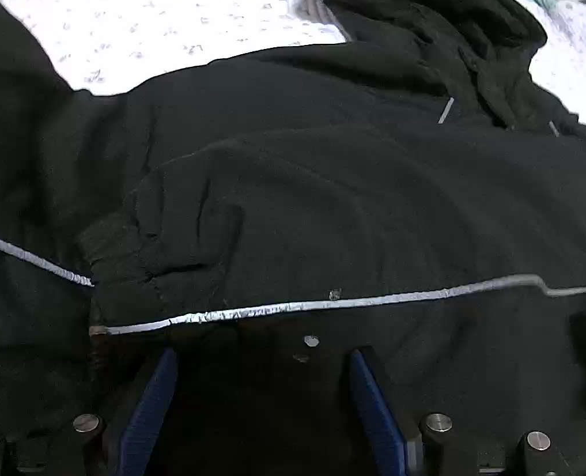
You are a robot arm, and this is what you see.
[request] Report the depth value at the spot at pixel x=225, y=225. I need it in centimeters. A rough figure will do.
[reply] roughly 13 cm
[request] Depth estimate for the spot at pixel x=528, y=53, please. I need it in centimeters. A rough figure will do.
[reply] roughly 30 cm
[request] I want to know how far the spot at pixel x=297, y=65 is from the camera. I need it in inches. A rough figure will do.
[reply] roughly 7 in
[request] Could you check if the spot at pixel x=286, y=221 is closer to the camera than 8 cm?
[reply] no
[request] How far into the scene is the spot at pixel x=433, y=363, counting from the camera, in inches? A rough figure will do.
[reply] roughly 5 in
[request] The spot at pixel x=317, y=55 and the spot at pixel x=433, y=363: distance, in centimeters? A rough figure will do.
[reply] roughly 17 cm
